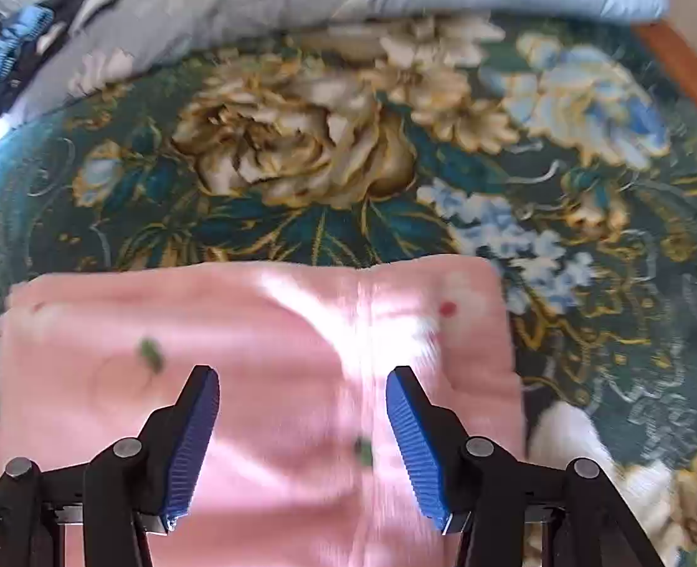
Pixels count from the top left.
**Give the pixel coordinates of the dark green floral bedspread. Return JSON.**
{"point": [302, 160]}

